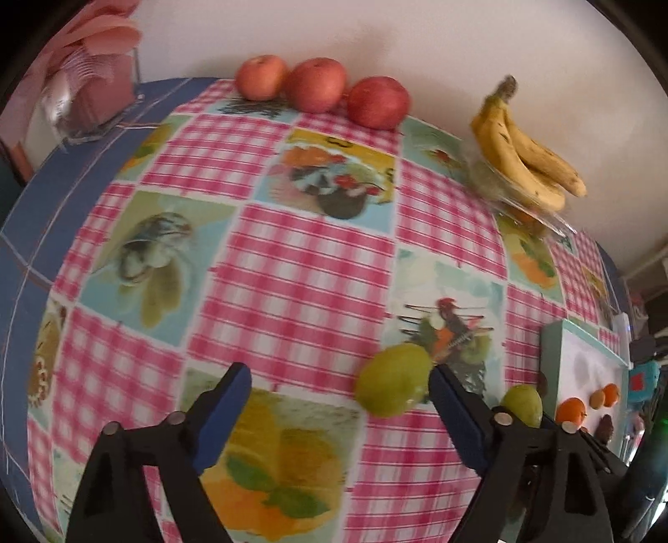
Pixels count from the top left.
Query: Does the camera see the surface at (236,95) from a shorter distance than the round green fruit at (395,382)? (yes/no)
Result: No
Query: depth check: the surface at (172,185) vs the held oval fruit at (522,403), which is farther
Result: The surface at (172,185)
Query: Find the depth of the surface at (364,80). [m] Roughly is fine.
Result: Approximately 0.22 metres
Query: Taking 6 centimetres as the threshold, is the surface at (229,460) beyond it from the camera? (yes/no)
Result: Yes
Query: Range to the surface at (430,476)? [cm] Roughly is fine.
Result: Approximately 14 centimetres
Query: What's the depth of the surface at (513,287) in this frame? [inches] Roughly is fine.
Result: Approximately 8 inches
